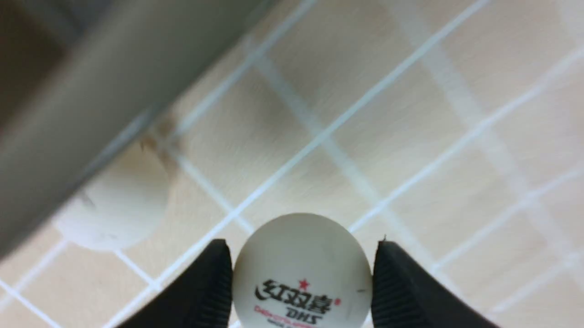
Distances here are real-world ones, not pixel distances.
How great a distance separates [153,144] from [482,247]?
0.462 ft

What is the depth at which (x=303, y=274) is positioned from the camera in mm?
97

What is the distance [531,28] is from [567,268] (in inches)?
4.12

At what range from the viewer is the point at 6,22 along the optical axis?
0.440 feet

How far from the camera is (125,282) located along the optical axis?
0.178 meters

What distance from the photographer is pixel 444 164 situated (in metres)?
0.162

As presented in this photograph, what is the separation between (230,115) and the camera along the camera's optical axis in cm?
15.4

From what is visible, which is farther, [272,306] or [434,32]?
[434,32]

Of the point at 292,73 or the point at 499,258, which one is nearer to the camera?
the point at 292,73

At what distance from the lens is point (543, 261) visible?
177 millimetres

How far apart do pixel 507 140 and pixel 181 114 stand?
4.90 inches

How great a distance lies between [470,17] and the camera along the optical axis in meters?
0.143

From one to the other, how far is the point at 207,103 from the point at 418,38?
0.079 metres

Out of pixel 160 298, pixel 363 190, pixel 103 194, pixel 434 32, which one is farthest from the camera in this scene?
pixel 363 190

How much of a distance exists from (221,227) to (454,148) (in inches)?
3.87

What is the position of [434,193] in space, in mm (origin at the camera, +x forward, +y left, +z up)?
(166, -56, -10)

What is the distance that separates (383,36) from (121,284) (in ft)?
0.482

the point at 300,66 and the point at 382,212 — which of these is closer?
the point at 300,66

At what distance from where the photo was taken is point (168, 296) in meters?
0.085

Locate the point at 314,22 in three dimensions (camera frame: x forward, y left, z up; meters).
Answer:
(0.143, -0.007, 0.051)

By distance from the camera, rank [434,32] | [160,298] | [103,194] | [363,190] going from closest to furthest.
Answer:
1. [160,298]
2. [103,194]
3. [434,32]
4. [363,190]

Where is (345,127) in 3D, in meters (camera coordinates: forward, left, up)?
(0.156, -0.019, 0.016)

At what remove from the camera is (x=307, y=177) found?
0.163m
